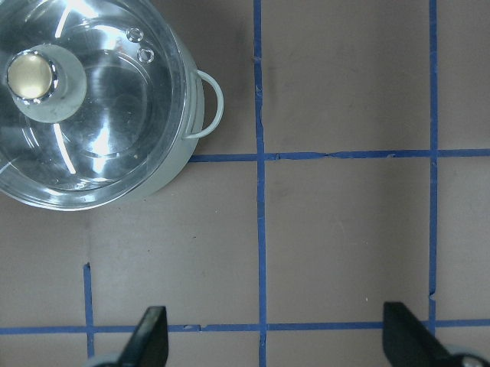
Measure the sideways offset of the lid at (93, 76) from the jaws. (in m) Answer in JSON. Count left as positive. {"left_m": 0.183}
How far ahead along the tool axis is the lid at (93, 76) from the TCP in m? Answer in JSON. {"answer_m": 0.248}
